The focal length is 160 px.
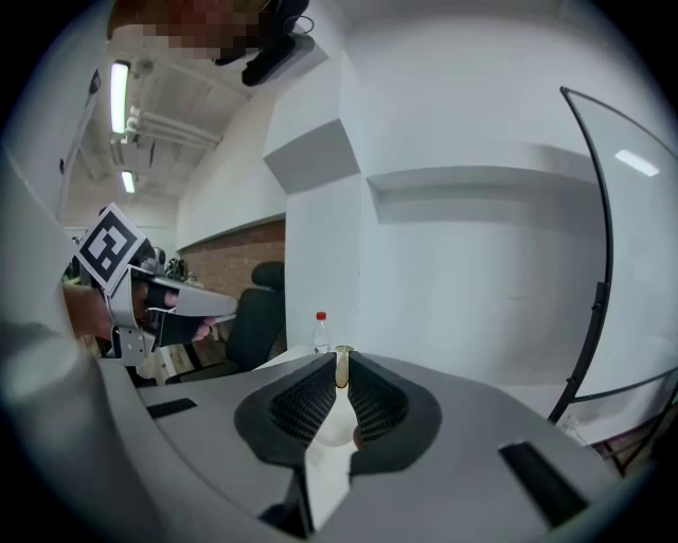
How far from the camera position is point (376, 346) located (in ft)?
2.27

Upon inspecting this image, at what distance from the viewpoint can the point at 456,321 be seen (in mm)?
517

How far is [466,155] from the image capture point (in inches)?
13.45

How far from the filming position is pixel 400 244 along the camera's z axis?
61.8cm

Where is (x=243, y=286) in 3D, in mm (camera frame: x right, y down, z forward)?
(-850, 130, 1266)

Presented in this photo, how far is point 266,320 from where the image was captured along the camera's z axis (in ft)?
2.75

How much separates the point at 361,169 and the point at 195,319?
601 mm

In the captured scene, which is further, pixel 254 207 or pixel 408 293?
pixel 254 207

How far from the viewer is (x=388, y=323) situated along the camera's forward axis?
0.66 meters

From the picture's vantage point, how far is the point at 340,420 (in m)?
0.30

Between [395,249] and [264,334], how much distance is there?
2.618ft

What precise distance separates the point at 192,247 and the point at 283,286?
8.937ft

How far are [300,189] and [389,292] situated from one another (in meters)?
0.58

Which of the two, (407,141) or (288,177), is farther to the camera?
(288,177)

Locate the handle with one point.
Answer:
(341, 366)

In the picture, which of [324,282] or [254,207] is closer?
[324,282]

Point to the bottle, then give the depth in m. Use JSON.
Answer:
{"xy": [320, 332], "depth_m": 0.474}

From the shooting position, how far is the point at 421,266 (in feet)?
1.91

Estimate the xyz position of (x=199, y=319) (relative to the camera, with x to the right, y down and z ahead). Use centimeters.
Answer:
(-18.2, 6.2, 16.3)
